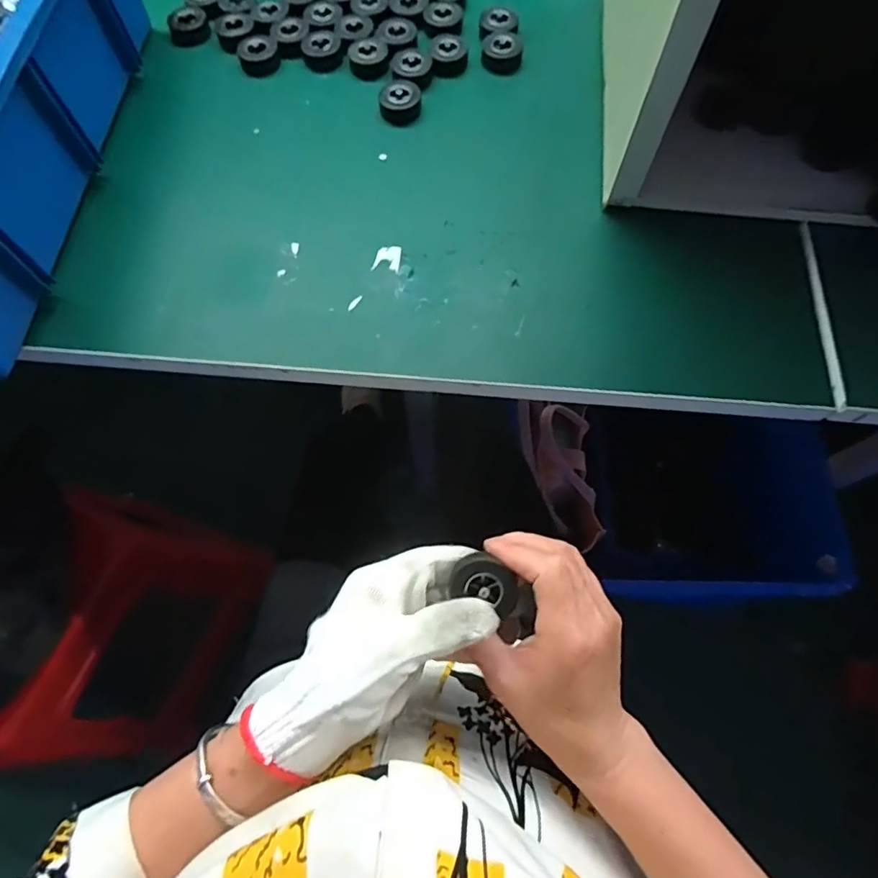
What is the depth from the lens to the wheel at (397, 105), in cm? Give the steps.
Edge pixels: (399, 79), (399, 126)
Real span across the view ≈ 4.3 cm
Span in the image = 126 - 79 = 47 px
Focal length ≈ 530 px
Depth = focal length × real span / span in the image = 530 × 4.3 / 47 = 48.5 cm
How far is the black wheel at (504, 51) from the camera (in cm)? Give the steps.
Edge pixels: (502, 32), (502, 75)
Real span across the view ≈ 4.1 cm
Span in the image = 75 - 32 = 43 px
Depth = focal length × real span / span in the image = 530 × 4.1 / 43 = 50.5 cm
